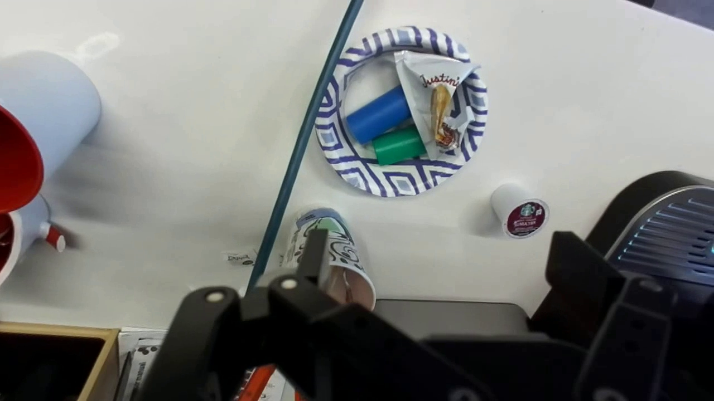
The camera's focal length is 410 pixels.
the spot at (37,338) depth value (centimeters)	45
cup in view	Yes.
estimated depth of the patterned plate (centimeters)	39
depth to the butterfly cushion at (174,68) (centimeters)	Not in this picture.
